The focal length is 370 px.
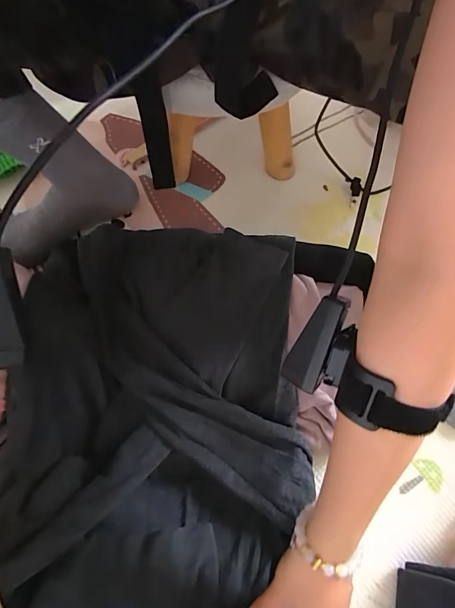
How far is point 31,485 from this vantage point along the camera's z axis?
33.3cm

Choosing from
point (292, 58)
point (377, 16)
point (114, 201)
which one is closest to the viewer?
point (377, 16)

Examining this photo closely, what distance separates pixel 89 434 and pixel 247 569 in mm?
206

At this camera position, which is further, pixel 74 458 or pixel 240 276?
pixel 240 276

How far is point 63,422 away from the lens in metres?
0.37

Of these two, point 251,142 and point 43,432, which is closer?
point 43,432

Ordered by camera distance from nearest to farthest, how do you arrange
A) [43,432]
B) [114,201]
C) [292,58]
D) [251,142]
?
[43,432] < [292,58] < [114,201] < [251,142]

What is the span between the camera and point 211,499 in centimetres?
39.7

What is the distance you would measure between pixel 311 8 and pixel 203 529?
0.50 metres

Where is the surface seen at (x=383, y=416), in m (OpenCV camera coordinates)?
(0.093, 0.066, 0.213)

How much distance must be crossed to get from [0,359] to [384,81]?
0.38 meters

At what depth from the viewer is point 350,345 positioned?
23.7 cm

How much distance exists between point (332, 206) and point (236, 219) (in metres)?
0.16

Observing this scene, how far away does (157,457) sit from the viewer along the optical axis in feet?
1.25

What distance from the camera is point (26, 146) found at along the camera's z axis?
42.0 centimetres

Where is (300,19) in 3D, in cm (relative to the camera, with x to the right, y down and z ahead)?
(6.9, -26.3, 34.2)

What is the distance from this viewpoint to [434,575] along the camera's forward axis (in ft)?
1.12

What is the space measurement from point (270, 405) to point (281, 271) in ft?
0.52

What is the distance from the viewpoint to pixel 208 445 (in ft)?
1.30

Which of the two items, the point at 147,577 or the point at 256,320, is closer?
the point at 147,577

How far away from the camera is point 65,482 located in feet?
1.13

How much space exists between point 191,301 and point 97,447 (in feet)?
0.60

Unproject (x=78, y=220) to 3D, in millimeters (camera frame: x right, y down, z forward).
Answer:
(-202, -115, 519)
